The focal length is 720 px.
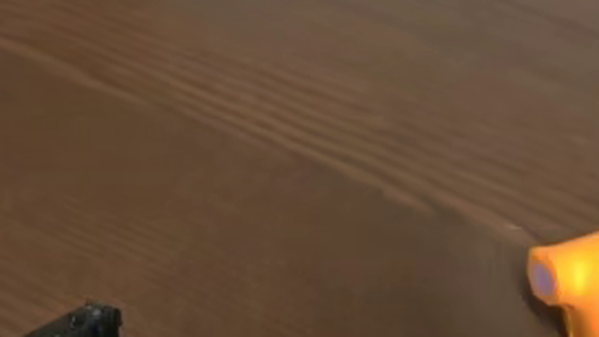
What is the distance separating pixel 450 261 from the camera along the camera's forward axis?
31.9cm

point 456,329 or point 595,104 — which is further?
point 595,104

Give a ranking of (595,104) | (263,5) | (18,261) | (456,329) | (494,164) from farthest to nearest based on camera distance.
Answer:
(263,5) > (595,104) > (494,164) > (18,261) > (456,329)

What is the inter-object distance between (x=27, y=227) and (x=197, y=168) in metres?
0.074

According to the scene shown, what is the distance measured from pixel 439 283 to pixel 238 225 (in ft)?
0.304

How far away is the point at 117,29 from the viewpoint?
0.450 m

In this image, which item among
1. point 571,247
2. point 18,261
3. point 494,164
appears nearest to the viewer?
point 571,247

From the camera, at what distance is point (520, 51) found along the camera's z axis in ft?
1.463

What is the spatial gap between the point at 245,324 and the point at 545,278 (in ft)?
0.388

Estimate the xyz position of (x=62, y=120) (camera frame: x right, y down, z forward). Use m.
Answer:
(-0.114, -0.025, 0.387)

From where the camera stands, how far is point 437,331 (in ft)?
0.957

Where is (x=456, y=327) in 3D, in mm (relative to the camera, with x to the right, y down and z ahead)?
(65, 65, 293)

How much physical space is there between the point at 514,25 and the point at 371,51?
0.358 feet

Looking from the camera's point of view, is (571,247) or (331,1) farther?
(331,1)

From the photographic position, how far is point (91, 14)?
0.462 meters

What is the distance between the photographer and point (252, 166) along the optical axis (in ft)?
1.191

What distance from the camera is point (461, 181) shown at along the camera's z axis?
1.167 ft

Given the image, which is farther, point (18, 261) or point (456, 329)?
point (18, 261)

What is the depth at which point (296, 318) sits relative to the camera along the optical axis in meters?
0.298

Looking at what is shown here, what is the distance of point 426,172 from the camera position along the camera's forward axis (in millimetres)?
361

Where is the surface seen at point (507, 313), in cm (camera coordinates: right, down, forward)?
(8.7, 6.2, 29.7)

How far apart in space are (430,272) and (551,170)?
0.098 metres

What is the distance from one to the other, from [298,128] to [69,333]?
0.968 feet
